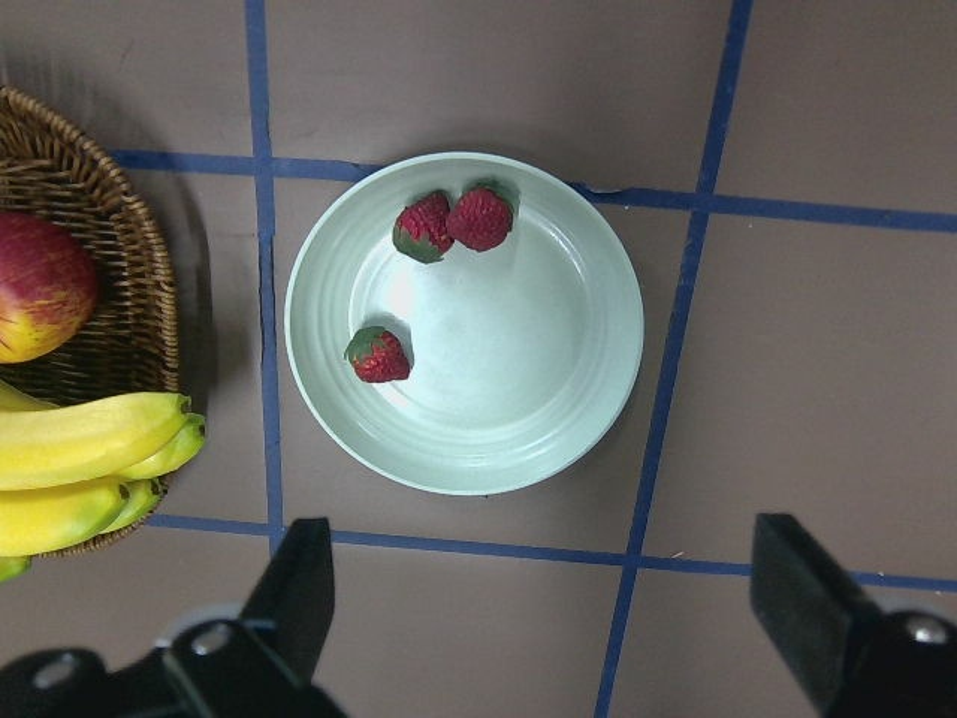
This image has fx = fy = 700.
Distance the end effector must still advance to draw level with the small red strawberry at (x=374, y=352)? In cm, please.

22.5 centimeters

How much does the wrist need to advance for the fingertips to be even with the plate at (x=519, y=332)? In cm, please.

24.8 centimeters

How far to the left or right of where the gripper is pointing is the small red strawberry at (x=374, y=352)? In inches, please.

3.1 inches left

